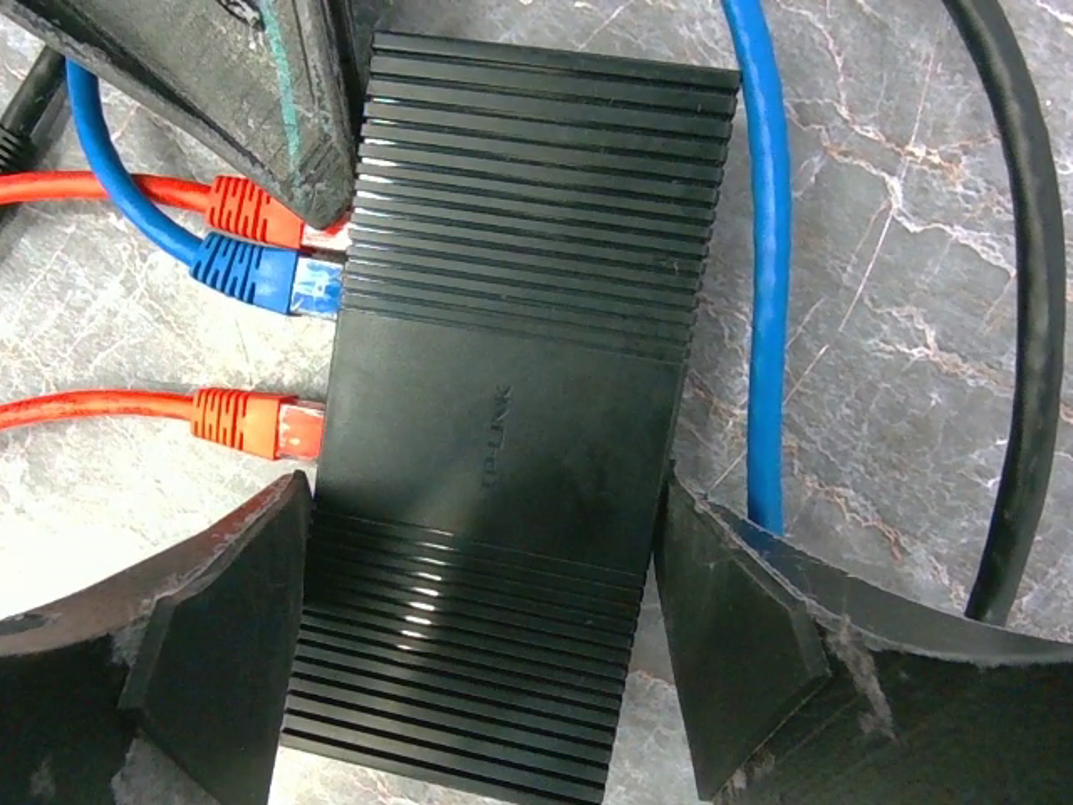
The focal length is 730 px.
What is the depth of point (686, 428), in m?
0.154
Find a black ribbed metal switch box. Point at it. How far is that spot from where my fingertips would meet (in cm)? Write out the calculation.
Where the fingertips would meet: at (483, 486), depth ≈ 15.0 cm
Black ribbed metal switch box: at (540, 168), depth ≈ 12.8 cm
Ahead = object depth - fingertip depth = 12.8 - 15.0 = -2.2 cm
Right of the fingertips ≈ 1.0 cm
Down from the fingertips ≈ -5.8 cm
Distance = √(ahead² + right² + down²) = √((-2.2)² + 1.0² + (-5.8)²) = 6.3 cm
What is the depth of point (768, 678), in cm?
9.0
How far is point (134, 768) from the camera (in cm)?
7.1
